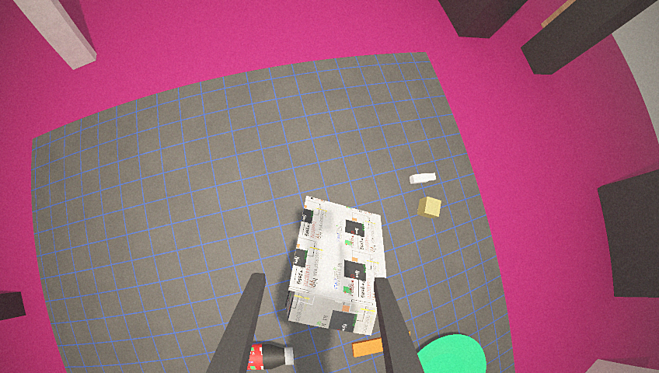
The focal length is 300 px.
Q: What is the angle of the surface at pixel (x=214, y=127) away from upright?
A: 90°
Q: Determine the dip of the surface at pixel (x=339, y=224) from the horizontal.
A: 40°
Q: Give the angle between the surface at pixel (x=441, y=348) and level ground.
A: 22°
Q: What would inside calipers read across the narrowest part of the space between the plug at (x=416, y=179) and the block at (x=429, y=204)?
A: 3 cm
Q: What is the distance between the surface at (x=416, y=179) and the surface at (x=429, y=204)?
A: 5 cm
